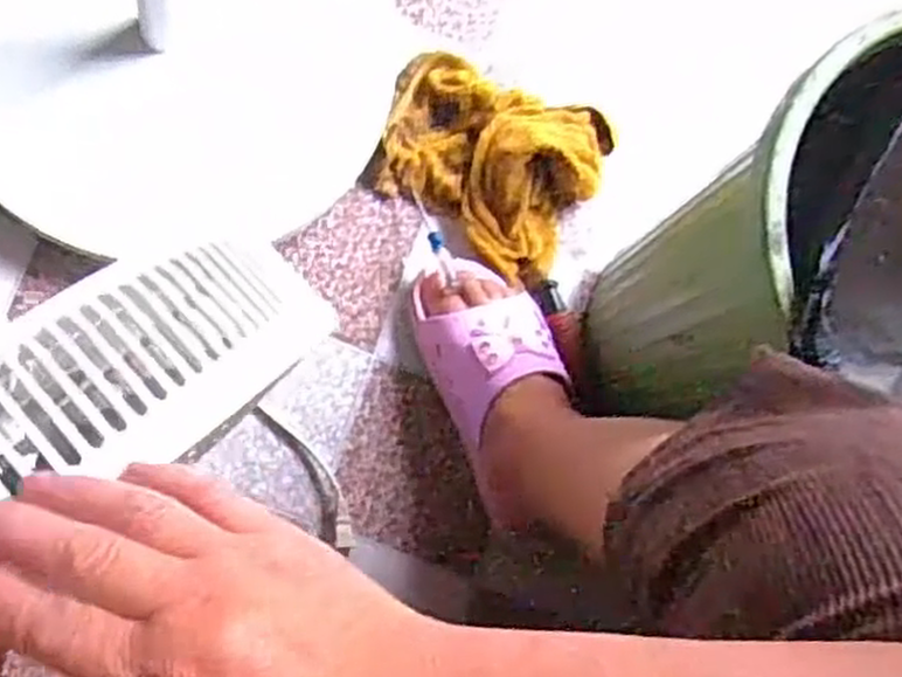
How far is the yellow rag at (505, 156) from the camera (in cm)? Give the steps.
Edges: (389, 108), (598, 190)
Real size ≈ 18.2 cm
Apparent size = √((598 − 389)² + (190 − 108)²) = 225 px
Focal length ≈ 890 px
Depth = focal length × real size / apparent size = 890 × 18.2 / 225 = 72.0 cm
